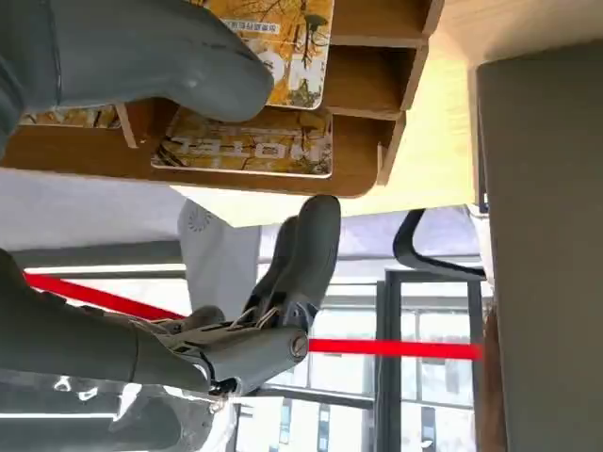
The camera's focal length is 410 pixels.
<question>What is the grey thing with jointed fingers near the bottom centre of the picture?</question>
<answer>A robotic hand</answer>
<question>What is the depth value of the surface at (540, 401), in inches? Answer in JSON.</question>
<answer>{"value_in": 5.6}</answer>
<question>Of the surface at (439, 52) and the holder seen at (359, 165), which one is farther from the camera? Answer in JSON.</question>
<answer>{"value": "surface at (439, 52)"}</answer>
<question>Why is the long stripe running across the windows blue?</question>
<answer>It isn't blue; it's red.</answer>
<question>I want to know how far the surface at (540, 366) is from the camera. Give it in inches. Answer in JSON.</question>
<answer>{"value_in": 5.9}</answer>
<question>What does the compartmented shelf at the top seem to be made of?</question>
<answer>Wood</answer>
